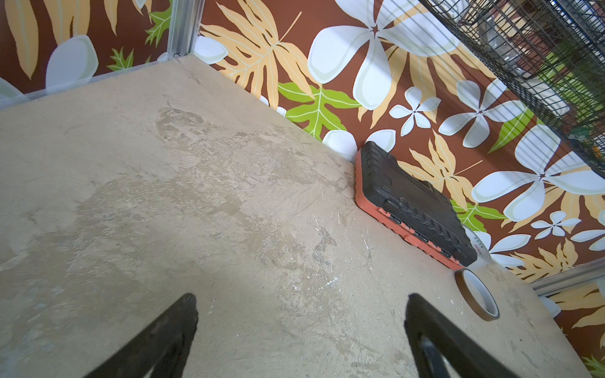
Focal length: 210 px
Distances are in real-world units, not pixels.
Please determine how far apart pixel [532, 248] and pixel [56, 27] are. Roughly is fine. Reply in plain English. In the real scene, pixel [532, 248] and pixel [56, 27] are separated by 109 cm, point to point.
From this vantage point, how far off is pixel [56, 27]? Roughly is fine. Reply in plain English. From where the picture was taken, pixel [56, 27] is about 25 cm away.
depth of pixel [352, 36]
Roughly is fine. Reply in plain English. Pixel [352, 36] sits 41 cm from the camera.
